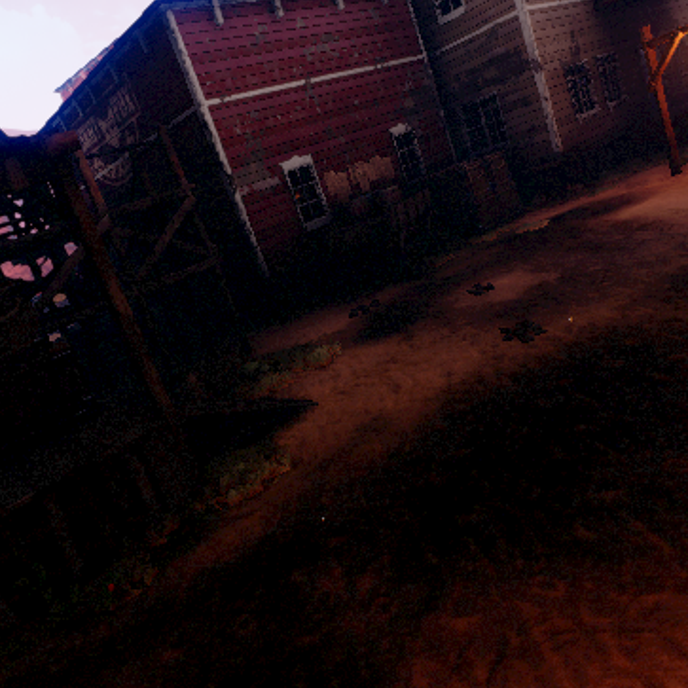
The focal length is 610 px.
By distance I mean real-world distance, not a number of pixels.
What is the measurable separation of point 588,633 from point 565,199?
14604mm

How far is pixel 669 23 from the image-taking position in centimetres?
2193

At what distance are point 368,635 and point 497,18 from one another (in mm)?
16881

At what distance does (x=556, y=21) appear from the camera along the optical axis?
16.8m

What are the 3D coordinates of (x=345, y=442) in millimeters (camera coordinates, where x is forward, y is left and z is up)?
(6399, 2, -1020)

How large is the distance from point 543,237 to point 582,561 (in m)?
10.2

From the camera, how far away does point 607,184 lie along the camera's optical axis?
16.6 m

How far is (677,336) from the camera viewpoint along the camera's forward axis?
20.2 ft

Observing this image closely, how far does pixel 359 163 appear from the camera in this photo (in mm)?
15741

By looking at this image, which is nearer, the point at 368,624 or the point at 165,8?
the point at 368,624

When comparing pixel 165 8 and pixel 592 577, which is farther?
pixel 165 8

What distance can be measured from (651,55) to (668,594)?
14.0 metres

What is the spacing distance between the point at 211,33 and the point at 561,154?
9.75m

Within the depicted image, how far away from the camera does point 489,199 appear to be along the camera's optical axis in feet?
52.1

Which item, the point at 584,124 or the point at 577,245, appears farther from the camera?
the point at 584,124

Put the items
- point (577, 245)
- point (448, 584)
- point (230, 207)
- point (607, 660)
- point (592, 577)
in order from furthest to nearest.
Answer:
point (230, 207)
point (577, 245)
point (448, 584)
point (592, 577)
point (607, 660)

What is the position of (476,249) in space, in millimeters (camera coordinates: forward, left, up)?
(14080, -3007, 2211)

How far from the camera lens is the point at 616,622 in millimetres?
3220

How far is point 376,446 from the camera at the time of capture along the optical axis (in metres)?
6.04

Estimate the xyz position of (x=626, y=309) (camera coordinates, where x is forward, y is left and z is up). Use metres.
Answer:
(7.34, -3.31, 0.42)

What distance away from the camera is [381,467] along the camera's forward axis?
5625 millimetres

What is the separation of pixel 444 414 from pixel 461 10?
14.7 metres

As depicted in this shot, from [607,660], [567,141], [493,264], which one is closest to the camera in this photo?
[607,660]
